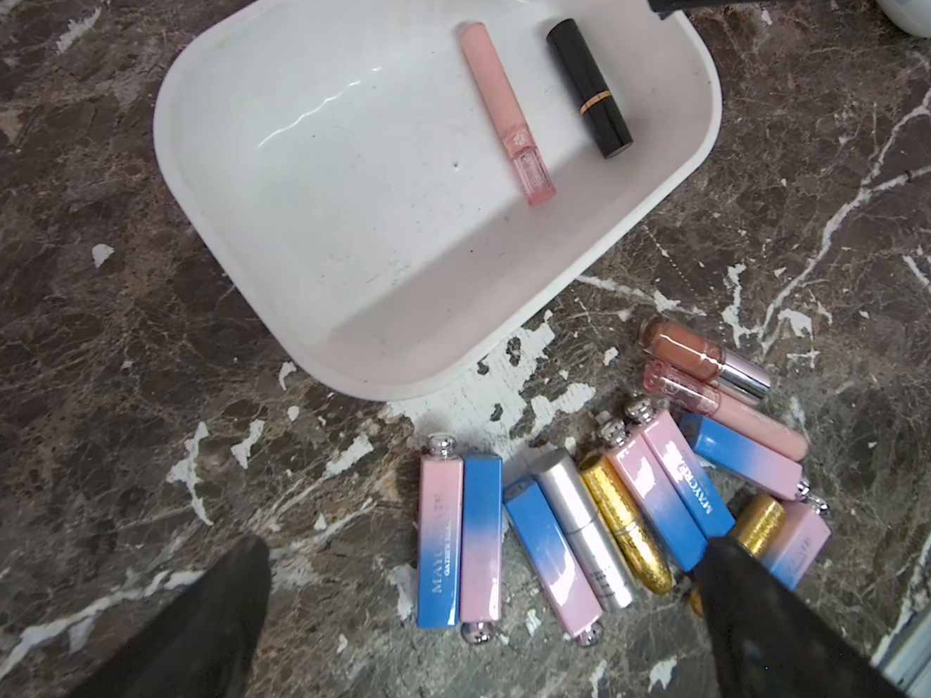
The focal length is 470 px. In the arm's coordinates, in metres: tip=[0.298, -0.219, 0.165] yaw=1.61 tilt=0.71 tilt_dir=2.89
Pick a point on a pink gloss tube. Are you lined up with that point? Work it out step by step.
Pink gloss tube: at (484, 62)
Where the gripper would land, going straight down: (417, 463)
Error right in the image ≈ 0.031 m
Error up in the image ≈ 0.204 m
Image right, in the arm's axes = (cos(yaw), sin(yaw)) = (cos(1.61), sin(1.61)) = (-0.039, 0.999)
Image up, in the arm's axes = (-sin(yaw), cos(yaw)) = (-0.999, -0.039)
Move = error right * image right + error up * image up = 0.031 * (-0.039, 0.999) + 0.204 * (-0.999, -0.039) = (-0.205, 0.023) m
Goal = tip + move = (0.298, -0.219) + (-0.205, 0.023) = (0.093, -0.196) m
Length of the move = sqrt((-0.205)^2 + 0.023^2) = 0.206 m
Lined up (within 0.02 m)? 0.206 >= 0.02, so no
